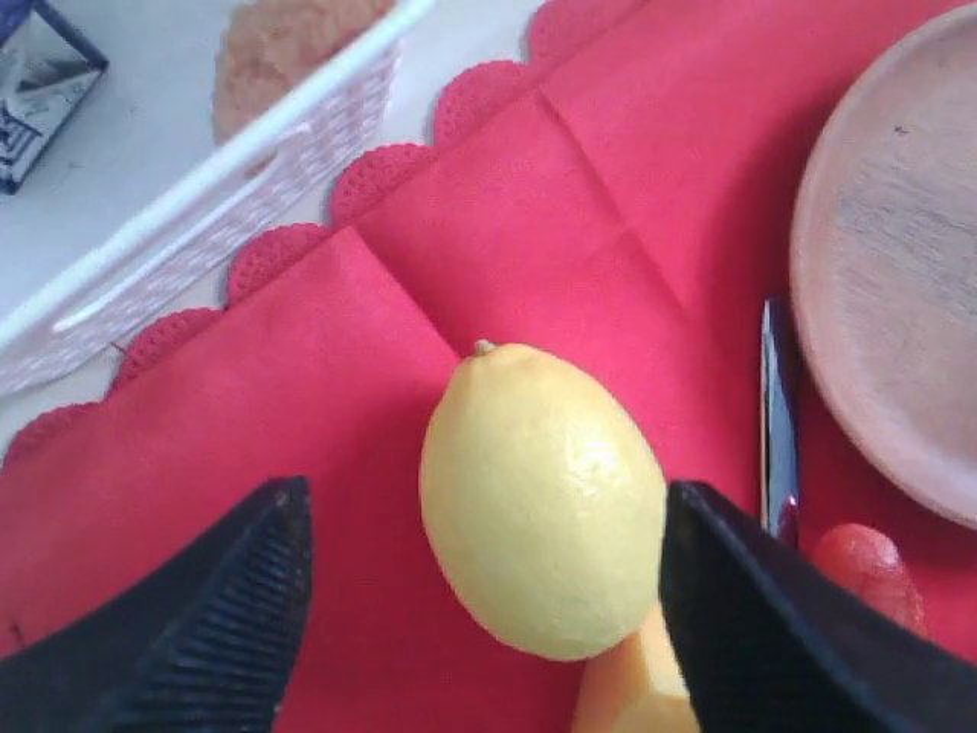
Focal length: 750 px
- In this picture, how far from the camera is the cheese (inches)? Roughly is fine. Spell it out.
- Seven inches
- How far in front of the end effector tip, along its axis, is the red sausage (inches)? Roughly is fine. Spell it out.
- Two inches
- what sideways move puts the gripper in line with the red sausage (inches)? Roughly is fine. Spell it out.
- Four inches to the right
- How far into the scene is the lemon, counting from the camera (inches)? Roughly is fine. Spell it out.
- Six inches
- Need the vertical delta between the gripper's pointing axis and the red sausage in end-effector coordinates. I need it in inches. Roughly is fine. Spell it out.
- Two inches down
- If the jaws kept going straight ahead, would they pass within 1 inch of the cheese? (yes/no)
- No
